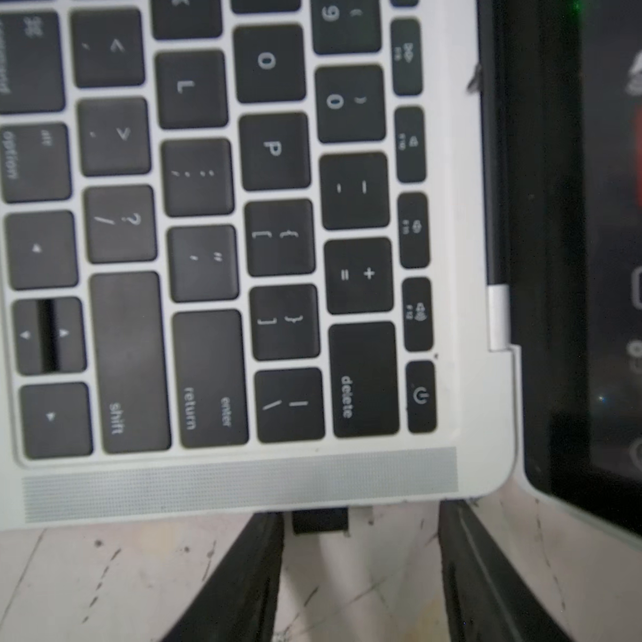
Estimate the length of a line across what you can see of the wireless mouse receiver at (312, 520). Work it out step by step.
Physical size ≈ 1.4 cm
Endpoints: (292, 522), (348, 519)
Apparent size = √((348 − 292)² + (522 − 519)²) = 56 px
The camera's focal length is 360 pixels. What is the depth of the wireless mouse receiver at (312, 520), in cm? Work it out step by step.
Distance = focal length × physical size ÷ apparent size = 360 × 1.4 ÷ 56 = 9.0 cm
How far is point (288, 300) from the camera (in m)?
0.087
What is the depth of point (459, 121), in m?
0.086
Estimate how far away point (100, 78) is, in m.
0.084
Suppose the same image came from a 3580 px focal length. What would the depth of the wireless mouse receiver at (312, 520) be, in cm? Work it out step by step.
Distance = focal length × physical size ÷ apparent size = 3580 × 1.4 ÷ 56 = 89.5 cm
